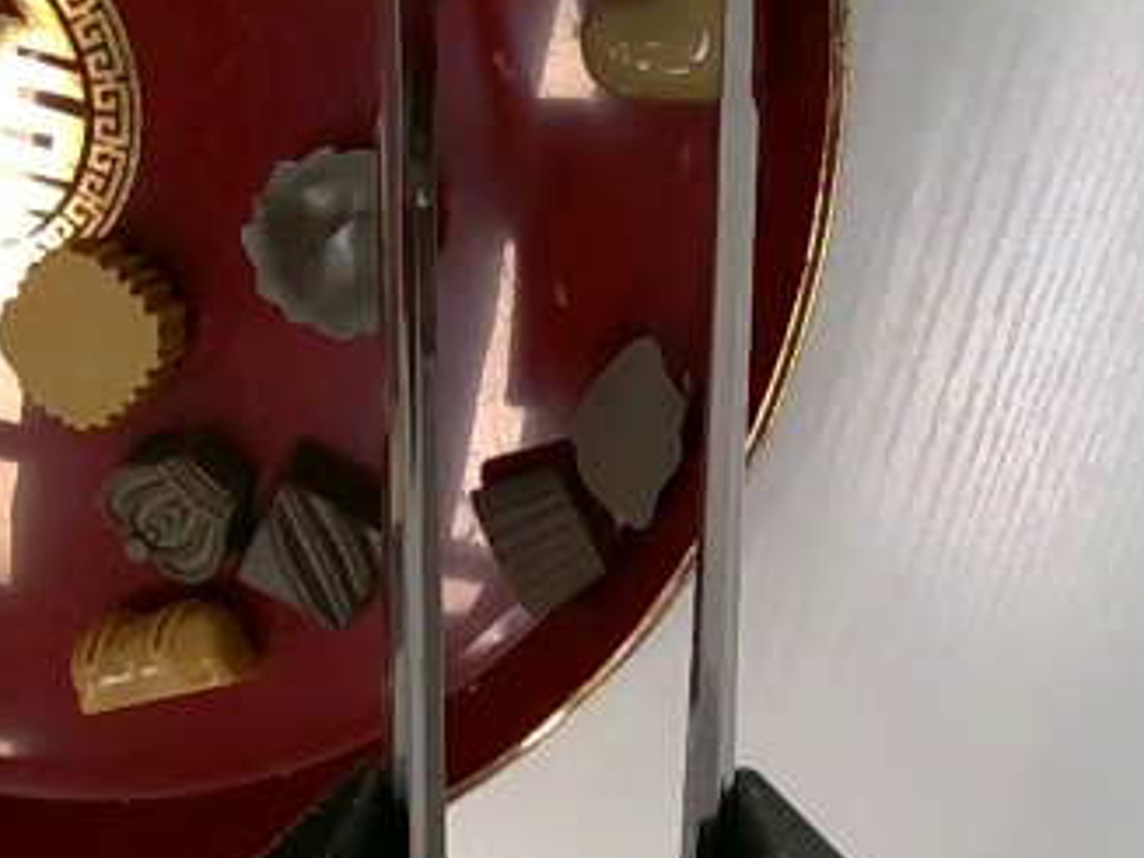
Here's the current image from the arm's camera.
Q: Hey, how wide's the chocolate seen at (544, 530)? I need it in cm.
A: 2.1 cm
Q: Estimate the real-world distance between the red plate seen at (512, 208) and the cream heart seen at (669, 8). I need it in cm.
A: 4.2 cm
